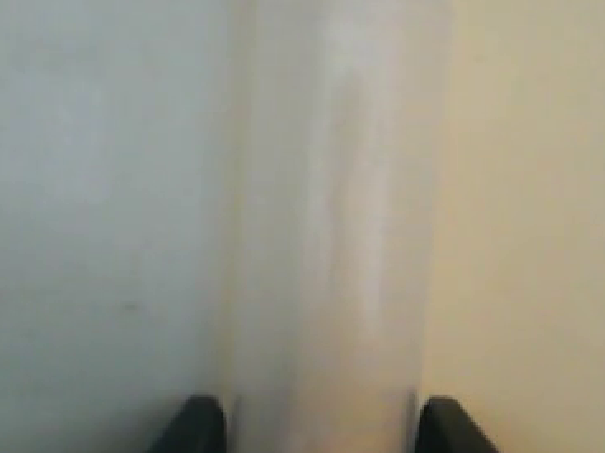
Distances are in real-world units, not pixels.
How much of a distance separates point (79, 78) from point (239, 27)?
0.02 metres

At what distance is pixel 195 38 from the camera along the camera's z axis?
0.330ft

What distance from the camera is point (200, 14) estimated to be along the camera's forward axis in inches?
3.95

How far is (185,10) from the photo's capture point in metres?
0.10

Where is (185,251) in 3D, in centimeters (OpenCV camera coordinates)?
(-1.5, 0.3, 10.5)

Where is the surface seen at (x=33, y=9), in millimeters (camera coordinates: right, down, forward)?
(-30, -24, 91)

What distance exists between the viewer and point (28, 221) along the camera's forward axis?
95 mm

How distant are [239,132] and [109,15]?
0.02 meters

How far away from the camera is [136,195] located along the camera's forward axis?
0.10 meters

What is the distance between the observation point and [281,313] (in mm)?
108

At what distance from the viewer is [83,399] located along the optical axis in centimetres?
10.3

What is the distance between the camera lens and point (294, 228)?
106 mm

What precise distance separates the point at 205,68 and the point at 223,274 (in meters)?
0.03

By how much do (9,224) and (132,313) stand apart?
1.9 cm

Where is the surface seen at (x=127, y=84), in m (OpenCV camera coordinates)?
(-0.021, -0.017, 0.098)

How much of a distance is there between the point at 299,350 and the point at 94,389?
2.6 cm

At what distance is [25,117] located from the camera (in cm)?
9.3

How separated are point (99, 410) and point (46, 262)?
0.02m
